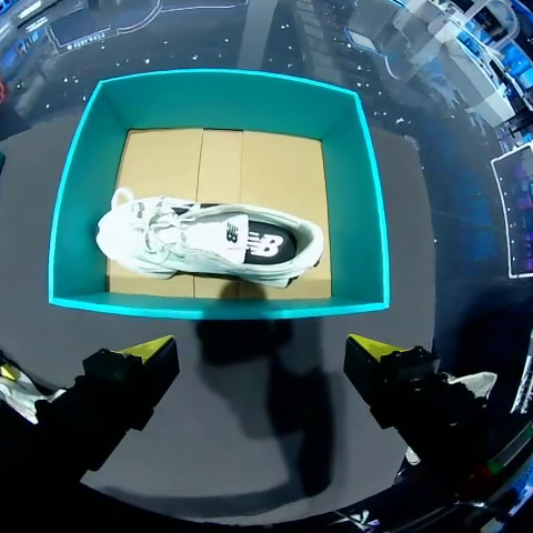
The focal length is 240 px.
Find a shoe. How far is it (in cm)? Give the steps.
Pixel: (159, 238)
Endpoints: (205, 274), (214, 204)
Size in pixels = sqrt((214 - 205)**2 + (274 - 204)**2) = 71 px
Real size ~ 7.4 cm
Distance from the camera = focal length * real size / size in pixels = 240 * 7.4 / 71 = 25.0 cm
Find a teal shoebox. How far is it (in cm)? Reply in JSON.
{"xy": [248, 100], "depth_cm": 28.8}
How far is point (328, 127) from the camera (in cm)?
34.4
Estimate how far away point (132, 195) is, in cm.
32.2
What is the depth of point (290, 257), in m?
0.290
